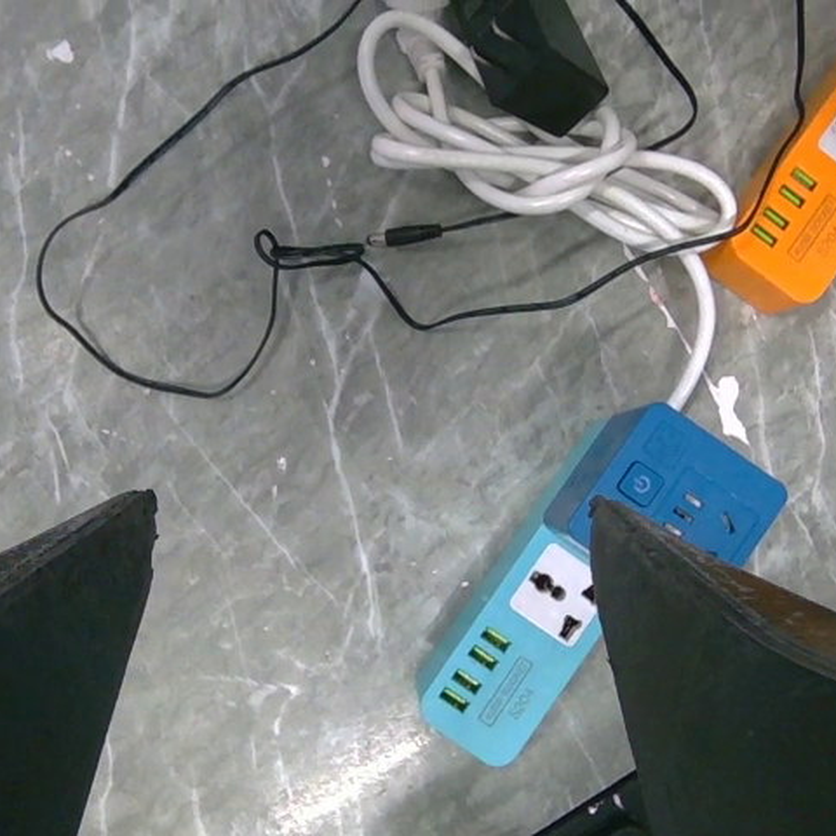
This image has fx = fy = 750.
(1) If the arm picks up the blue power strip at (650,462) and sets it down on the black adapter at (523,33), is its sideways motion in the image rightward?
Solution: No
(2) To centre the blue power strip at (650,462), which direction would be counterproductive to pan, left or right?
Solution: Left
(3) From the camera's perspective, if the gripper moves sideways to knock the black adapter at (523,33) aside, is the gripper side closest to the black adapter at (523,33) its right or left?
Solution: Right
